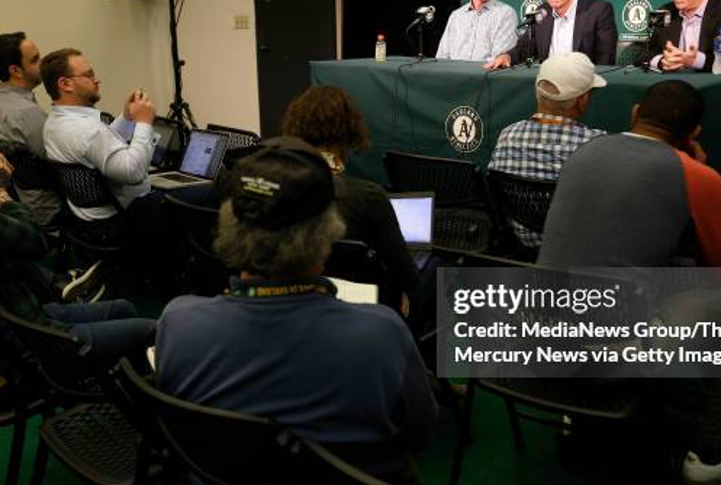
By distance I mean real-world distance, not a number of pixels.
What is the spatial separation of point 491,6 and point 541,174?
2.77m

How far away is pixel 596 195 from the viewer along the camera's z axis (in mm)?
2084

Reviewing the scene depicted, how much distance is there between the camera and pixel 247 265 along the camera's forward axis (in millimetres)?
1326

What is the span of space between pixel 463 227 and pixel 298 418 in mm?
2398

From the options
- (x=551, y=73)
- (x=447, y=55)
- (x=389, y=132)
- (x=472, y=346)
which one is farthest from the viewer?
(x=447, y=55)

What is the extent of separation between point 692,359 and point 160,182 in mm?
2797

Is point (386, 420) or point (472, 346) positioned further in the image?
point (472, 346)

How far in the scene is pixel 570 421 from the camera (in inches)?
96.7

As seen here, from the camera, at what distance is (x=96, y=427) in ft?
6.63

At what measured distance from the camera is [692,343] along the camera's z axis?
218 cm

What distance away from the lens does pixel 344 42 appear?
814cm

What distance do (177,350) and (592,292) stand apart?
1171 mm

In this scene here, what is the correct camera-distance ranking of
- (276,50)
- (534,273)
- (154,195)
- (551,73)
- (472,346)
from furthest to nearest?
(276,50) → (154,195) → (551,73) → (472,346) → (534,273)

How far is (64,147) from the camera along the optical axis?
11.2ft

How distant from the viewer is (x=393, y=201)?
9.12 ft

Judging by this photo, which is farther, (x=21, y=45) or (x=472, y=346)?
(x=21, y=45)

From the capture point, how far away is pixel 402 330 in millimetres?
1343

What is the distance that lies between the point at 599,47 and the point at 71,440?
13.5 feet

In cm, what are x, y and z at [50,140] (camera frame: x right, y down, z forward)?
(-143, -47, 345)

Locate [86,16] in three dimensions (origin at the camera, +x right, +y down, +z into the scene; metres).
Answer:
(-2.31, -1.90, 6.27)

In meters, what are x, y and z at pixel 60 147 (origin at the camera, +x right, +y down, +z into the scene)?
(-1.37, -0.43, 3.42)

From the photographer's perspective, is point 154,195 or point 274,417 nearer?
point 274,417

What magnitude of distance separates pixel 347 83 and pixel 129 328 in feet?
9.37
